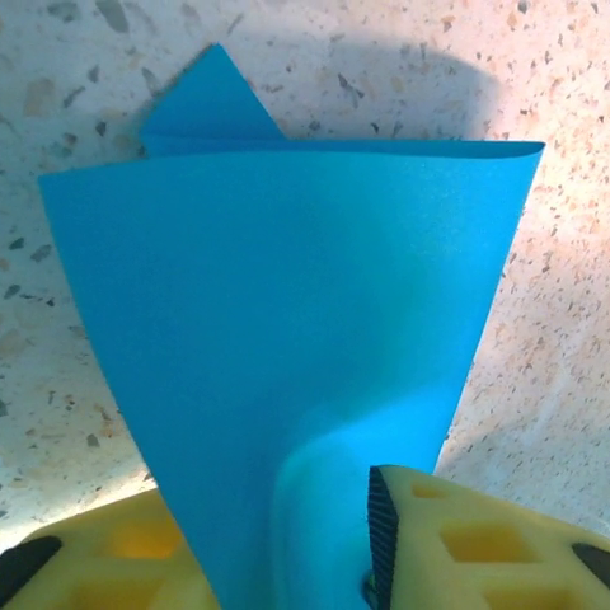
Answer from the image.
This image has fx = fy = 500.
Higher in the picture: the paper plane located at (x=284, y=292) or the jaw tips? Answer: the paper plane located at (x=284, y=292)
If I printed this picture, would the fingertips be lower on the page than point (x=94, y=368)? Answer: yes
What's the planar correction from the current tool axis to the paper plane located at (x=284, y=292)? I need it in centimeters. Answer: 0.6 to the left, 3.7 up
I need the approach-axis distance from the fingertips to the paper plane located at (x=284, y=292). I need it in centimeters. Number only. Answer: 0.8
